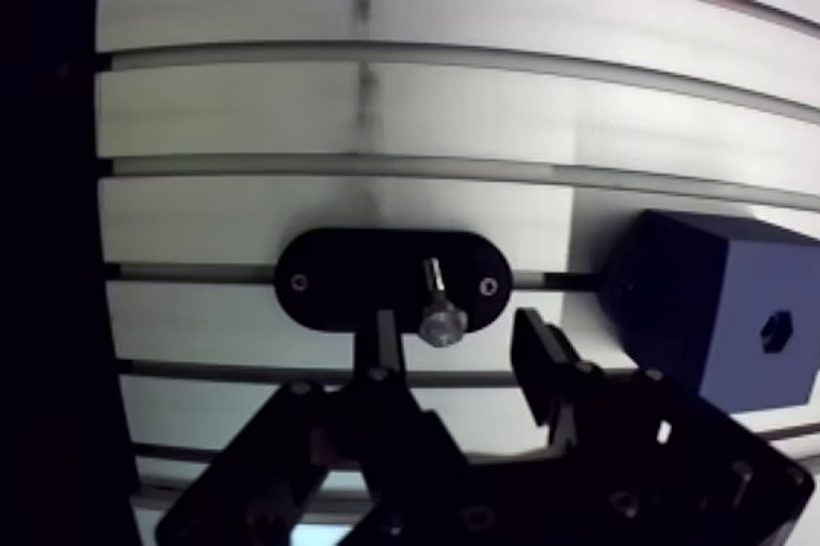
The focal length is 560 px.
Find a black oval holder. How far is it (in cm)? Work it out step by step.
Pixel: (348, 270)
Edges: (274, 280), (512, 280)
Size in the image = 512 - 274 = 238 px
Physical size ≈ 10.4 cm
Depth = focal length * physical size / size in the image = 560 * 10.4 / 238 = 24.5 cm
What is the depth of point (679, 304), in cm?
20.8
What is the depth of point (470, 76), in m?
0.23
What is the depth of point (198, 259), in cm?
24.8
